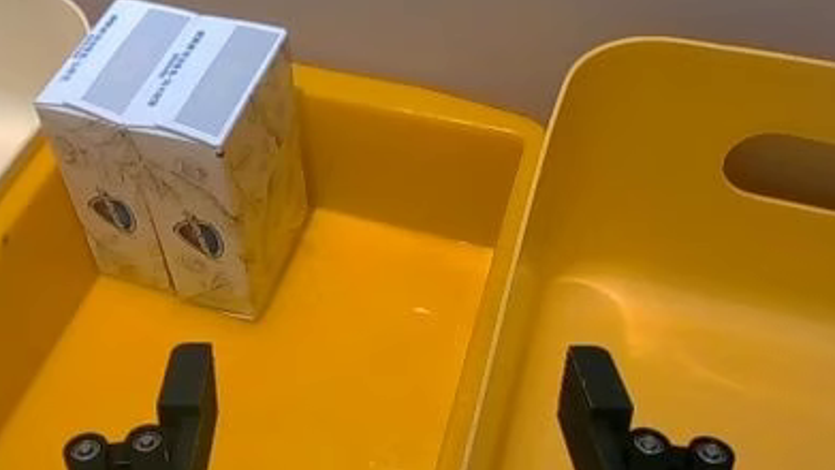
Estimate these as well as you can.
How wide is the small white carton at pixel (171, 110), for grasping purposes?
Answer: 9.9 cm
